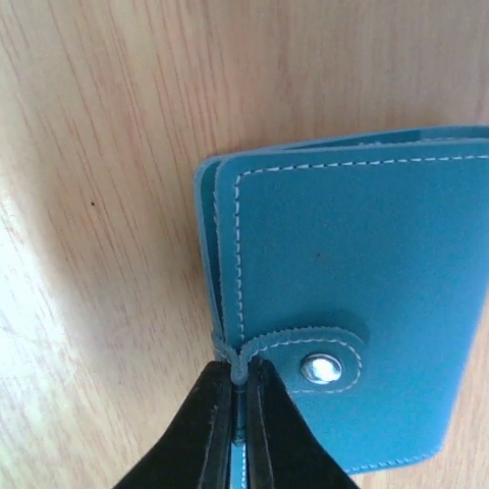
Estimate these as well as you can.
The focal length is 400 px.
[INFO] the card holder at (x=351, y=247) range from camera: 8.4 cm
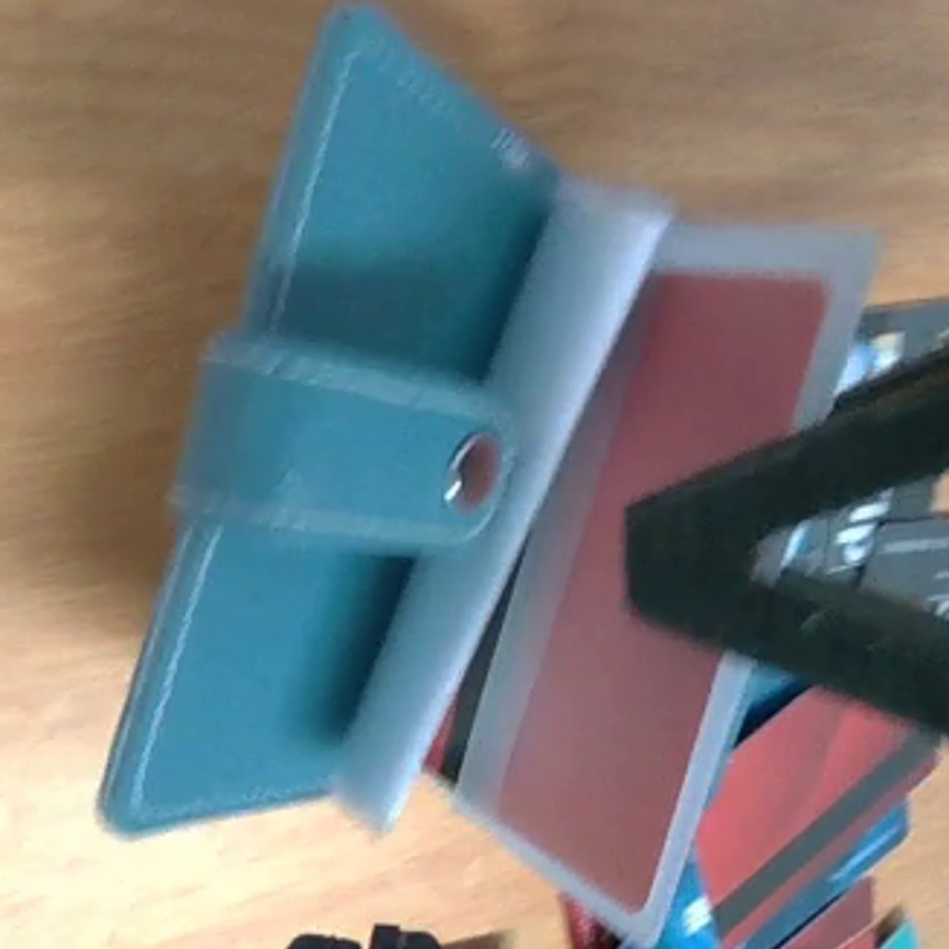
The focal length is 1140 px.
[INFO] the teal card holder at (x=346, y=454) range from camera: 12.8 cm
